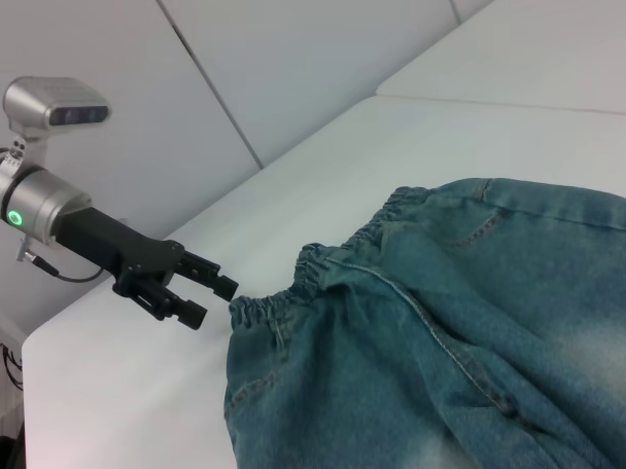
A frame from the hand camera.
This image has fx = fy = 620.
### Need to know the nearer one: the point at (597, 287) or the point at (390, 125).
The closer one is the point at (597, 287).

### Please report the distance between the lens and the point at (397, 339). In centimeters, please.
Roughly 45.2 cm.

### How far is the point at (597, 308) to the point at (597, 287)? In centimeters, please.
About 1.8 cm apart.

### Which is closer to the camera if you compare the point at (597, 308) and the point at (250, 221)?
Should be the point at (597, 308).

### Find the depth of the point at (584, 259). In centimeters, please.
It's roughly 42.0 cm from the lens.

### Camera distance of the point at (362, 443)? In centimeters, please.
About 39.4 cm.

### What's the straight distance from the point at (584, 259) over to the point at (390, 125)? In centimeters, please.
Close to 42.1 cm.

